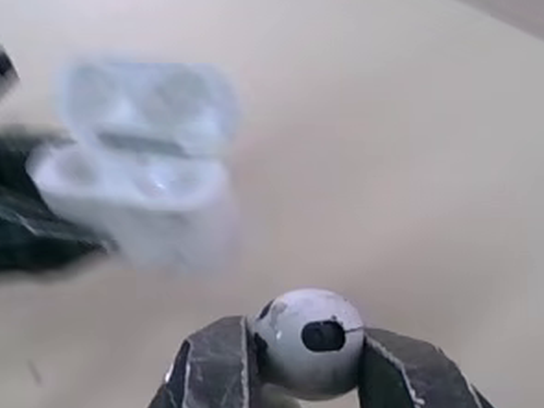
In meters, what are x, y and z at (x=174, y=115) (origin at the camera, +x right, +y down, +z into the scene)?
(-0.024, -0.021, 0.180)

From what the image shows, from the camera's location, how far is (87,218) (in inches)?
7.26

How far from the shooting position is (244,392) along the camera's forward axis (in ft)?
0.234

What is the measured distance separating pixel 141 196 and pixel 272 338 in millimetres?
90

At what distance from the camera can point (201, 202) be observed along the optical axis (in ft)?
0.560

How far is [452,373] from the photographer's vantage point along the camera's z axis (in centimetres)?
7.8

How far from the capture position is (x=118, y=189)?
0.177 meters

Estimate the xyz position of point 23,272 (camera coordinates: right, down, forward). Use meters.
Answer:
(-0.070, 0.019, 0.201)

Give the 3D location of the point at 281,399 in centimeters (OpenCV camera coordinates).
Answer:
(0.1, 2.8, 10.1)

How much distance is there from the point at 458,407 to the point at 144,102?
0.424ft

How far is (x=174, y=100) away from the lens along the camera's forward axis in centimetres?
18.0

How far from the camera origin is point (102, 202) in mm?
177

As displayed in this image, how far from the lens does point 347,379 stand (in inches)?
3.62

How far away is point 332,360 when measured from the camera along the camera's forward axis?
0.091 metres
